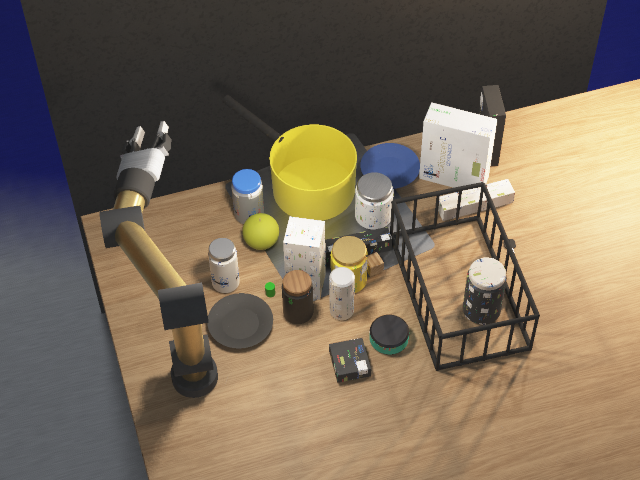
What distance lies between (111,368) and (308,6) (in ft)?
4.11

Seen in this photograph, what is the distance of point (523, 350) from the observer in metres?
2.78

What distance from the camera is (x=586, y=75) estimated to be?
369.0 cm

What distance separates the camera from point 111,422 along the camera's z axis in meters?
3.65

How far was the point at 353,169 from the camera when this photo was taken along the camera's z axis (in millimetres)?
2948

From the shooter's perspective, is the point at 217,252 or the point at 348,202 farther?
the point at 348,202

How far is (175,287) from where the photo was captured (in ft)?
7.70

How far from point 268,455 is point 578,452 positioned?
24.84 inches

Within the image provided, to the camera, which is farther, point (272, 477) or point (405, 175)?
point (405, 175)

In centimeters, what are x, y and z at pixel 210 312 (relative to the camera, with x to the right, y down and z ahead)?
(-23.9, 15.8, 283.7)

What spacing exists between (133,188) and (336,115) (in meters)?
1.03

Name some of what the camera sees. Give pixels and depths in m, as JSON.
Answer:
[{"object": "jar", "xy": [247, 194], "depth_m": 2.911}]

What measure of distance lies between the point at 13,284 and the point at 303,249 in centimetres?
150.2

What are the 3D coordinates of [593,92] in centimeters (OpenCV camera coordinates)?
(68.3, -36.8, 324.2)

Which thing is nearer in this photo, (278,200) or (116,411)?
(278,200)

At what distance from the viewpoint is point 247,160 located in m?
3.53

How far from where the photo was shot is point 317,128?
3036mm

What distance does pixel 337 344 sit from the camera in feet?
9.08
